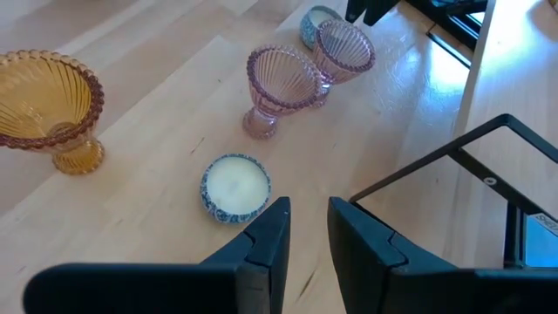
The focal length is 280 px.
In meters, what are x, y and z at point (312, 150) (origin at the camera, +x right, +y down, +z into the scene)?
(0.036, -0.011, 0.333)

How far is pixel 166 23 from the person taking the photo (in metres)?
0.336

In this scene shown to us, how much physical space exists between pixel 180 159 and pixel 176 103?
0.211ft

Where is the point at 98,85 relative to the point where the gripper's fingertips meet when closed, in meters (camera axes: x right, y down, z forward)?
(-0.134, -0.070, 0.080)

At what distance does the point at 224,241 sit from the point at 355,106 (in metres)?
0.247

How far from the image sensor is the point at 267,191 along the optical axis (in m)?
0.258

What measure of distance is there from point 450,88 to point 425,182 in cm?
20.9

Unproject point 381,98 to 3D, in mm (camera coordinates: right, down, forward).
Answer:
(146, -90, 411)

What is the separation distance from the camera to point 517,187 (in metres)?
0.198

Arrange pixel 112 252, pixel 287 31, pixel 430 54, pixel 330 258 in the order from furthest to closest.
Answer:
pixel 430 54, pixel 287 31, pixel 330 258, pixel 112 252

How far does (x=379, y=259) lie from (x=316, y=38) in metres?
0.265

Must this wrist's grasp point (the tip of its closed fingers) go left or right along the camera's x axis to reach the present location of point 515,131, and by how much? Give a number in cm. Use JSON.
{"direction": "right", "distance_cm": 12.9}

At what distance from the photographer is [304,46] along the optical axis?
1.310 feet

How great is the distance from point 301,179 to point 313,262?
0.088 m

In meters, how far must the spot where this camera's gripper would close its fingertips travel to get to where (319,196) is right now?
0.205

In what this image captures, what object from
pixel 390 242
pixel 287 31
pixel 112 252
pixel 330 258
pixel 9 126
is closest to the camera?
pixel 390 242

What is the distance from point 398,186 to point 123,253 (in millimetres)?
308

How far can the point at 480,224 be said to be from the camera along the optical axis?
377 mm

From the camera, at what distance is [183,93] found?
0.306 metres

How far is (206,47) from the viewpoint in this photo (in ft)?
1.121

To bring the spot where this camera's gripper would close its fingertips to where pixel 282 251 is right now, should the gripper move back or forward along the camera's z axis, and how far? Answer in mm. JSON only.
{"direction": "back", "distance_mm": 38}

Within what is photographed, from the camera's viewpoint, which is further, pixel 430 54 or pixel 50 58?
pixel 430 54

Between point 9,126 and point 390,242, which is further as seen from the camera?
point 9,126

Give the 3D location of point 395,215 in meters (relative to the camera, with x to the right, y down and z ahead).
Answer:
(0.136, 0.066, 0.336)

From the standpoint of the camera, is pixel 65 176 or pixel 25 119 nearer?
pixel 25 119

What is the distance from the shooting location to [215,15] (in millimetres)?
368

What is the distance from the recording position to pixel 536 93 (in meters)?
0.264
